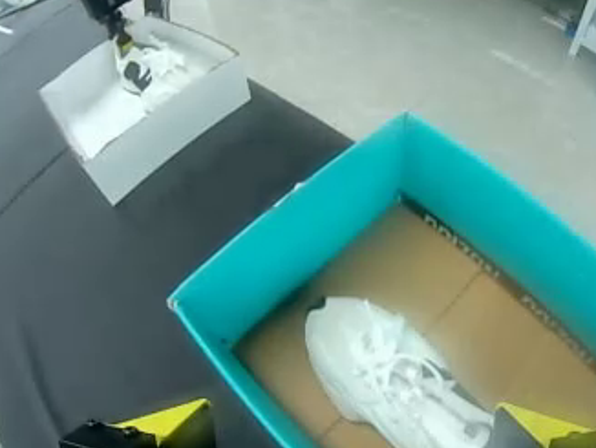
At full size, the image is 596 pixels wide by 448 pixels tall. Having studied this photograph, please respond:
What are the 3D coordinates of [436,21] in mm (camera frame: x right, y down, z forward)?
(831, -1353, 2154)

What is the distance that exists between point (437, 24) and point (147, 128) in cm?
224.2

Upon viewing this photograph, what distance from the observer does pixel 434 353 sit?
13.13 inches

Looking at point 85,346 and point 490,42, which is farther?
point 490,42

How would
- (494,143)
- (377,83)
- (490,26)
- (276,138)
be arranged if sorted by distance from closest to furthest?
1. (276,138)
2. (494,143)
3. (377,83)
4. (490,26)

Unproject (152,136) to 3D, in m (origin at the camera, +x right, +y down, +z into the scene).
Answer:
(-0.222, -0.135, 0.548)

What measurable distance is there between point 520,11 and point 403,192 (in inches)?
108.98

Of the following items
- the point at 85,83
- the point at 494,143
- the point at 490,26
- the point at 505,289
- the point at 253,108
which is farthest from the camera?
the point at 490,26

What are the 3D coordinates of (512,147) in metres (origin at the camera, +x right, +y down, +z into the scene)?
(0.940, -0.370, 1.514)

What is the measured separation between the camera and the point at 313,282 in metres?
0.441

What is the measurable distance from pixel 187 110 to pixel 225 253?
0.345 meters

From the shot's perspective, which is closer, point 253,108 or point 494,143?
point 253,108

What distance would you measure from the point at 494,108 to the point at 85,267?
181.4 centimetres

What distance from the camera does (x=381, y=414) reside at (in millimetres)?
282

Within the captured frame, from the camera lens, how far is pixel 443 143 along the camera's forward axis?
345mm

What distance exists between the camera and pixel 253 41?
7.341 ft

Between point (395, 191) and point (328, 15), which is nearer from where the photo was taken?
point (395, 191)

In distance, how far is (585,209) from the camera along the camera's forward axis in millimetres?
1293

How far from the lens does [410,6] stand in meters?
2.298

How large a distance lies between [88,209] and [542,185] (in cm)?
158.8

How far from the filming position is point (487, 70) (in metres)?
1.829

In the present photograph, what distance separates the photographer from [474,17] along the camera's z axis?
2.172 metres

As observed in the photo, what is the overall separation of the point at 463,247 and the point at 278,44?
2.094m
